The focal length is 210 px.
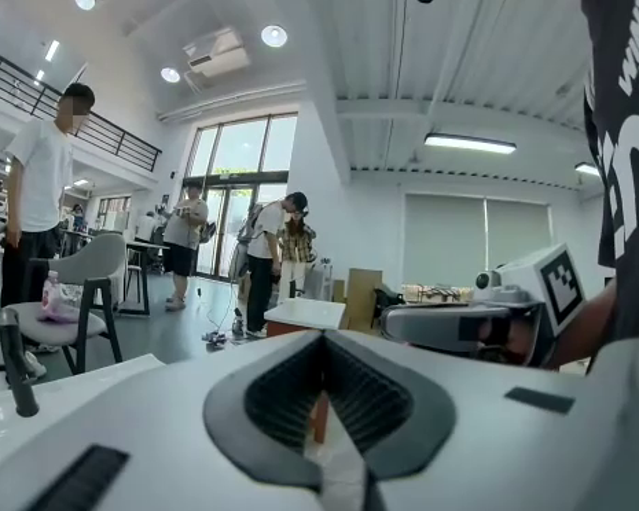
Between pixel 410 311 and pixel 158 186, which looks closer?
pixel 410 311

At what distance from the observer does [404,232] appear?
12.152ft

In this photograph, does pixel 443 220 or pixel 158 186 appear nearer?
pixel 443 220

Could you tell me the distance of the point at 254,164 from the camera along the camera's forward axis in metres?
4.70

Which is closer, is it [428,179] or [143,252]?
[143,252]

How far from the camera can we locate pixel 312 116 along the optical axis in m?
3.96

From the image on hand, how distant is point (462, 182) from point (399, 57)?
306.2 centimetres

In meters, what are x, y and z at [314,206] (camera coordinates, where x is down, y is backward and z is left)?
(-0.948, -3.950, 0.109)

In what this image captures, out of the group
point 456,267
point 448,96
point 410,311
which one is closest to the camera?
point 410,311

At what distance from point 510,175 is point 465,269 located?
6.804 feet

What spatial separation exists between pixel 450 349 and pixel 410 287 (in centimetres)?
376.4

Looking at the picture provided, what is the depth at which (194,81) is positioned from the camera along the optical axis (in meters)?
3.83

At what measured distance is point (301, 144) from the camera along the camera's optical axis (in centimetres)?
401.3

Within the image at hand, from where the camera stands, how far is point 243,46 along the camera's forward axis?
2951 mm

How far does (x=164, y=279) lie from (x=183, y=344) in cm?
310.4

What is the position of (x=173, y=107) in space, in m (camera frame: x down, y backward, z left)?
(-4.231, -4.467, 4.358)

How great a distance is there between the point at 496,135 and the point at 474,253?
89.63 inches

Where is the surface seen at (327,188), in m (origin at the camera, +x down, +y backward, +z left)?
(-1.303, -3.908, -0.160)

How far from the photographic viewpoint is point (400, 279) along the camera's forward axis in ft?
11.99

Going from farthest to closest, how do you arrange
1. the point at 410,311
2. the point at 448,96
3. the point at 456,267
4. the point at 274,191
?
the point at 274,191
the point at 456,267
the point at 448,96
the point at 410,311

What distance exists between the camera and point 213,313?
236.8 centimetres

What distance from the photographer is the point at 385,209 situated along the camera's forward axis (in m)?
3.72

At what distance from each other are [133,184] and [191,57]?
152.77 inches
